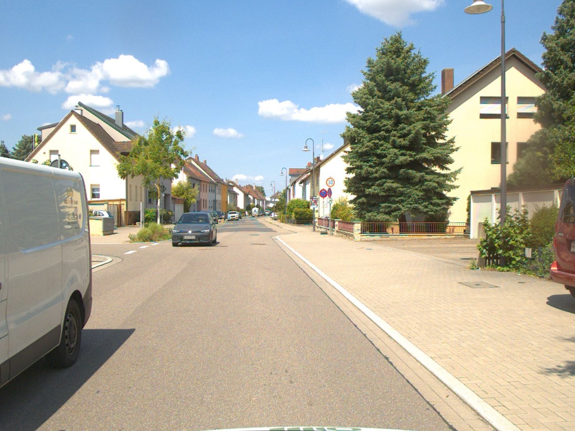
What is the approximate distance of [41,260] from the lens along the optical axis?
15.8ft

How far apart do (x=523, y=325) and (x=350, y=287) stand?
4.70 m

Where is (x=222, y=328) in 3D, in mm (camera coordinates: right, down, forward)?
(-854, 1433, 7695)

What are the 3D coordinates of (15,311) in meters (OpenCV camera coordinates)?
(-2.04, 0.69, 4.35)

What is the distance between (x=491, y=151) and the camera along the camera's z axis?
122 ft

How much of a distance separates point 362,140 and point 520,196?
955 cm

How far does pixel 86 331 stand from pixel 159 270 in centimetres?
935

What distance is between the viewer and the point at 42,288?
4.89m

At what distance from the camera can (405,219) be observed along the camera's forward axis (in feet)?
108

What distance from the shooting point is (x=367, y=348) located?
6660mm

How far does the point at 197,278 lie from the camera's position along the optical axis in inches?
535

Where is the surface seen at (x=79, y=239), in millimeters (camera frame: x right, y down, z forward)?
(-2161, 234, 6022)

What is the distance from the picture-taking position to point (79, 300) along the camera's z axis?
5.89 metres

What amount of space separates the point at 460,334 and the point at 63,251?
4.79 m

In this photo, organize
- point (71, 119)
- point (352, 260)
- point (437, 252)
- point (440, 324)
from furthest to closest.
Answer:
point (71, 119) → point (437, 252) → point (352, 260) → point (440, 324)

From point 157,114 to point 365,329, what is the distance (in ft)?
96.1

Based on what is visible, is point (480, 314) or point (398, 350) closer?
point (398, 350)

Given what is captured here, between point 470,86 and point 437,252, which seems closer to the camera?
point 437,252

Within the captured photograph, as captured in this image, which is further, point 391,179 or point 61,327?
point 391,179

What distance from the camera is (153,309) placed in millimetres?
9306

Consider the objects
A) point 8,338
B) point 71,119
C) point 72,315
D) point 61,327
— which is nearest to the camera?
point 8,338

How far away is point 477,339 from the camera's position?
276 inches

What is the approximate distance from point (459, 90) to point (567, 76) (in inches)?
300
